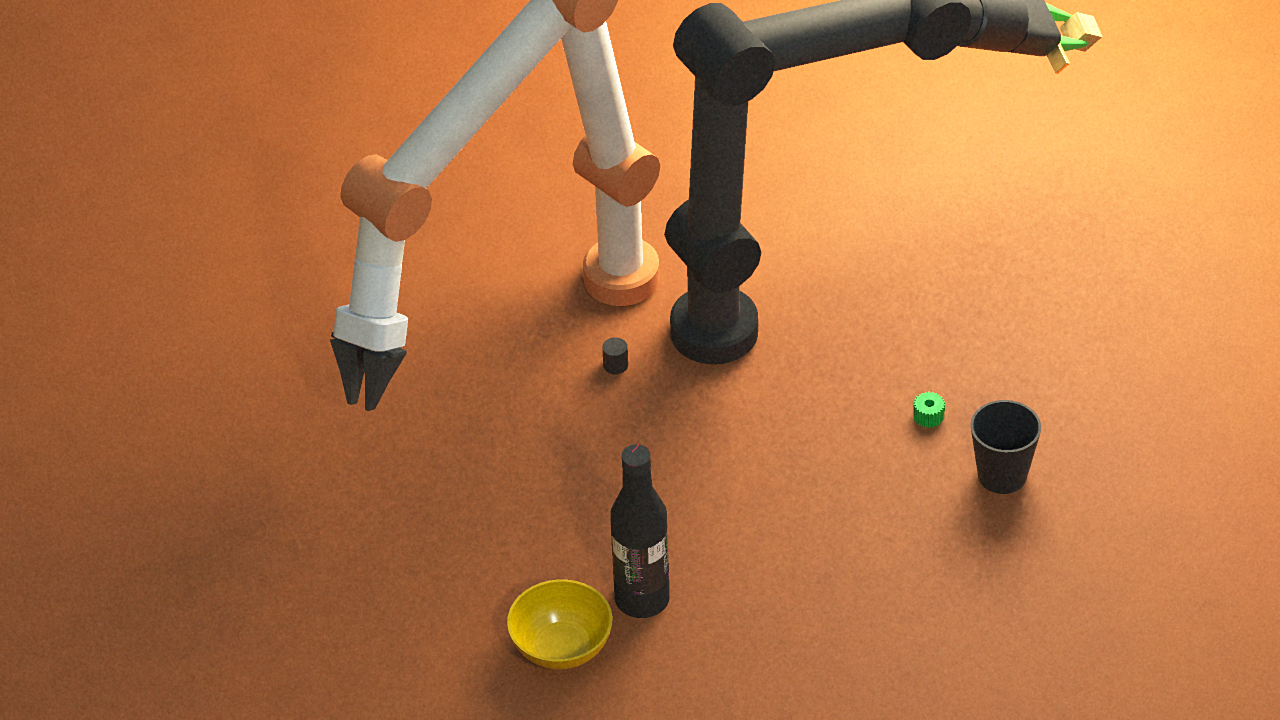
Kindly provide the distance between the point at (952, 305) and the cube @ (1081, 29). Roughly is fine.
0.4 m
Please tell me the depth of the point at (377, 221) as seen from the camera. Roughly is fine.
3.8 m
From this vantage point, how far off is the cube @ (1081, 29)? Roughly is fine.
4.1 m
From this vantage point, how far off is the cup @ (1004, 444)? Roughly is fine.
3.9 m
